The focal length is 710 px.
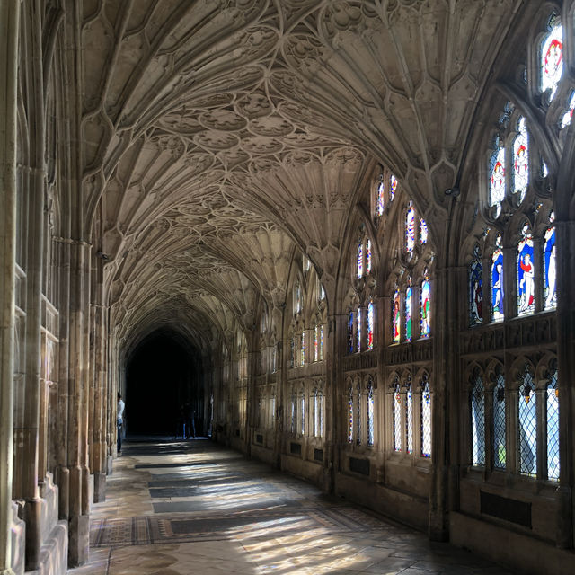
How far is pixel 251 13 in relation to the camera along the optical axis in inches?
423

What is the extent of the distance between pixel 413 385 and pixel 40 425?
23.9 ft

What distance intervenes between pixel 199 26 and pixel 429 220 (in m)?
5.02

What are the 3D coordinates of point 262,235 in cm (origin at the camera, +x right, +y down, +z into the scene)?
(-80, -168, 2298)

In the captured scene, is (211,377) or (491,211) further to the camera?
(211,377)

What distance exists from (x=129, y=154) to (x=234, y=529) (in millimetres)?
8482

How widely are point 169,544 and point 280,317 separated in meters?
13.9

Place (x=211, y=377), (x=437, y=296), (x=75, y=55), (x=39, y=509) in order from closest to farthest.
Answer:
(x=39, y=509) → (x=75, y=55) → (x=437, y=296) → (x=211, y=377)

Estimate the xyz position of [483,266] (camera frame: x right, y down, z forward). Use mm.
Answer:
(3154, -339, 11344)

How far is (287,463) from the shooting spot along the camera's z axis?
22344mm

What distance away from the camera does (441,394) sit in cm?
1178

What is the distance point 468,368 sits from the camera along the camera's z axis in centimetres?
1148

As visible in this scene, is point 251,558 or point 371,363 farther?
point 371,363

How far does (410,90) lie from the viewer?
11.7 m

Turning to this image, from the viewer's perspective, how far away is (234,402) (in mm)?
34062

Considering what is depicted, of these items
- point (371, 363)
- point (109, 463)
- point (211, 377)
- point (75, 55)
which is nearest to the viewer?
point (75, 55)

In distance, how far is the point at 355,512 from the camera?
1434cm

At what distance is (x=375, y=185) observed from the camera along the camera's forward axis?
16.3m

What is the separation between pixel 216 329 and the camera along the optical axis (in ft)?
127

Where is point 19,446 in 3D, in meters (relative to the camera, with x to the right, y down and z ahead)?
(-2.64, 1.57, 6.94)

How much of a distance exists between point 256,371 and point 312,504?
45.1 ft

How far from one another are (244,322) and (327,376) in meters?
12.1

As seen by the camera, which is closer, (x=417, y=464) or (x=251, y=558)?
(x=251, y=558)
